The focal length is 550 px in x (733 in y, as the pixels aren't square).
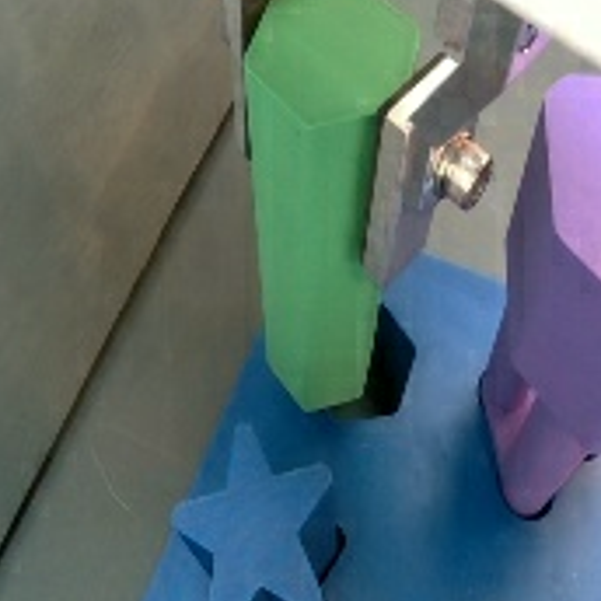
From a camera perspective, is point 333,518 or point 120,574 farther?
point 120,574

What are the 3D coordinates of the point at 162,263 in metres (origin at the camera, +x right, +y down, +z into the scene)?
(-0.078, -0.016, 0.309)

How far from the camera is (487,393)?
0.195 meters

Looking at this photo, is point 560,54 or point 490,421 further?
point 560,54

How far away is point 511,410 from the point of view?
18.1 centimetres

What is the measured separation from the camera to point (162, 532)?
0.244m

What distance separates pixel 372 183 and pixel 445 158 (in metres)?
0.018

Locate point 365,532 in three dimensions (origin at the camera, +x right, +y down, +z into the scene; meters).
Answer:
(0.022, 0.059, 0.187)

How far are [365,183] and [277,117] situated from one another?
0.96 inches

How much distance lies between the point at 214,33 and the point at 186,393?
17.8cm

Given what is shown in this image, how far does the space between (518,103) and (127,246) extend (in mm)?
243

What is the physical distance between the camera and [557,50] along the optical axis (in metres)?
0.356

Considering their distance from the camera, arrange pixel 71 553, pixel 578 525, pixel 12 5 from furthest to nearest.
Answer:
pixel 12 5, pixel 71 553, pixel 578 525

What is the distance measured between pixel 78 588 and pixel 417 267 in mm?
180

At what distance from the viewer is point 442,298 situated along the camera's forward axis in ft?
0.735

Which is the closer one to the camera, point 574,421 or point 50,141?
point 574,421

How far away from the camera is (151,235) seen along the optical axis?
305mm

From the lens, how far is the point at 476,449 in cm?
19.6

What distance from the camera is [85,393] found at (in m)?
0.277

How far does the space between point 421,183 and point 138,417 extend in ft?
0.626

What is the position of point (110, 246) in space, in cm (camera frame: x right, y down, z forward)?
(-10.1, -2.2, 28.8)

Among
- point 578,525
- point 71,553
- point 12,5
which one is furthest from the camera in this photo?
point 12,5

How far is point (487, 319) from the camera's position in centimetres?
21.8
